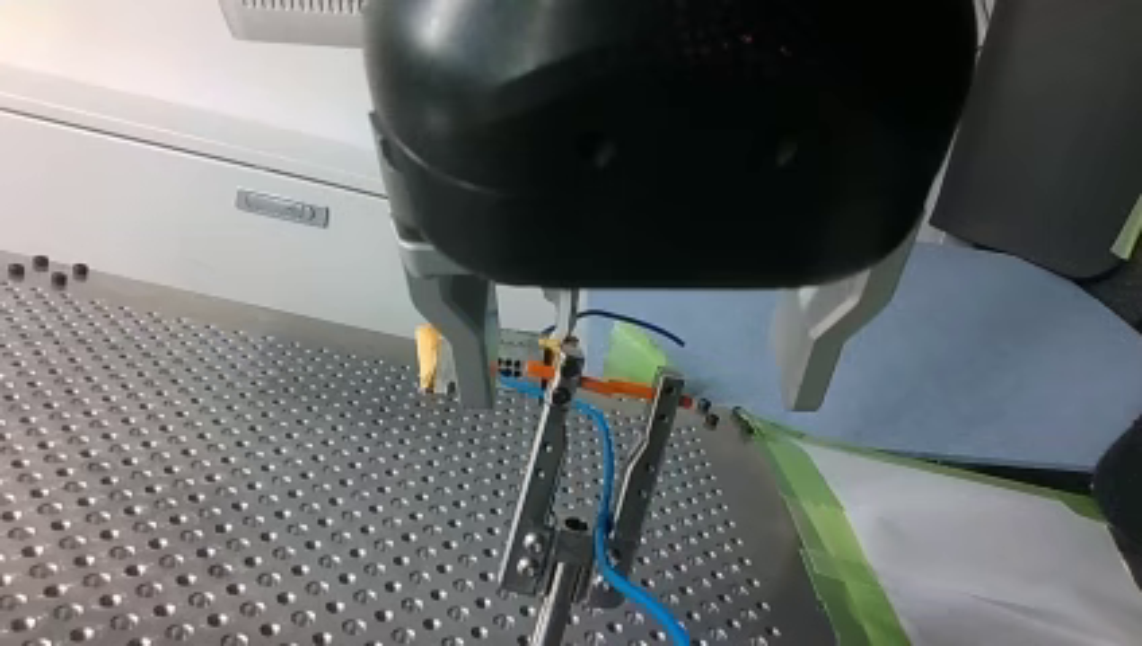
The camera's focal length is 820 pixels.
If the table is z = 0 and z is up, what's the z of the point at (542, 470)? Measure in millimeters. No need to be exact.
136 mm
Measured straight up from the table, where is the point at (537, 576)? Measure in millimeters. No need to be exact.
107 mm
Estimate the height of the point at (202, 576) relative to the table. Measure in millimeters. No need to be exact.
0 mm
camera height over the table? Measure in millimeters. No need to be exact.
223 mm
